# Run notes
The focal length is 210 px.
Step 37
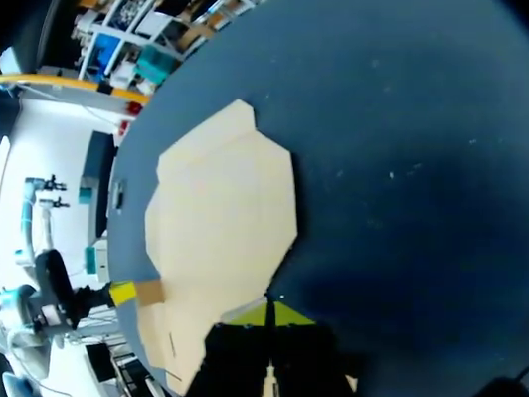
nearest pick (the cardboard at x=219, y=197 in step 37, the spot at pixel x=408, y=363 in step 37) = spot at pixel x=408, y=363 in step 37
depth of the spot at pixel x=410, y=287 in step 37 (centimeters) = 8.7
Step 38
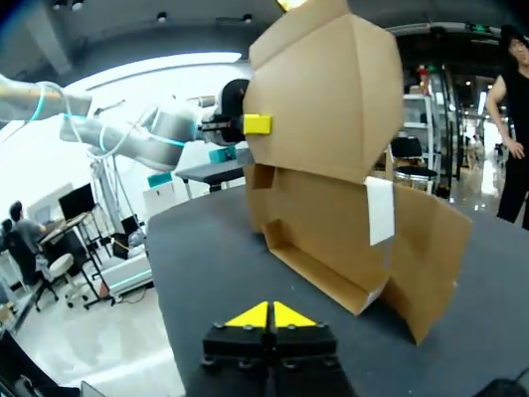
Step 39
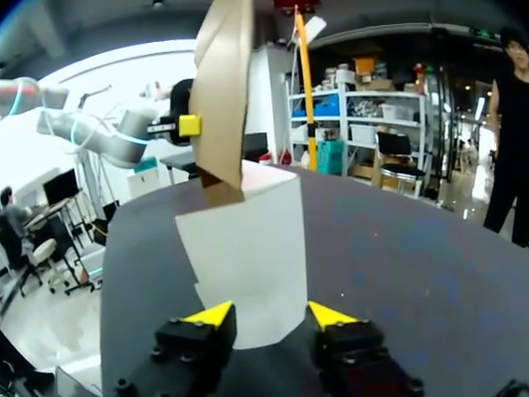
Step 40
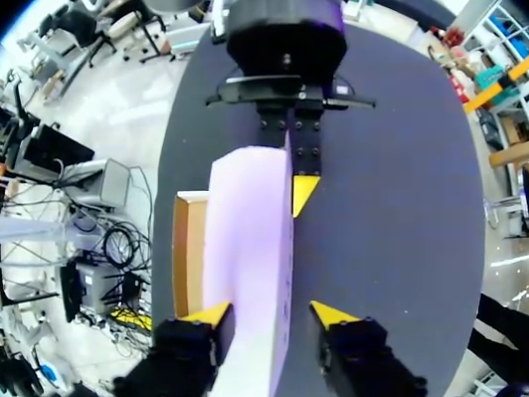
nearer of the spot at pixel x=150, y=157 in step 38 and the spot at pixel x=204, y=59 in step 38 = spot at pixel x=150, y=157 in step 38
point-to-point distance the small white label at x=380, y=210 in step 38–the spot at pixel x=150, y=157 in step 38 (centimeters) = 48.9
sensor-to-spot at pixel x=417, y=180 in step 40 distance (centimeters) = 29.8
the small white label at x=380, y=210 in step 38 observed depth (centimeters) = 14.4
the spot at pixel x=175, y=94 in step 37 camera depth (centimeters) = 33.2
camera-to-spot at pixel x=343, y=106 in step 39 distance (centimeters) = 256.7
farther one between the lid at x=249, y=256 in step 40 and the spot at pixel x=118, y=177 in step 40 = spot at pixel x=118, y=177 in step 40
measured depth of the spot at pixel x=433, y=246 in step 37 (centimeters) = 8.4
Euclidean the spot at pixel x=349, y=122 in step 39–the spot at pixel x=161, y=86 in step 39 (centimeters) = 244.6
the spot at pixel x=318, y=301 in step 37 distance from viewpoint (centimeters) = 12.0
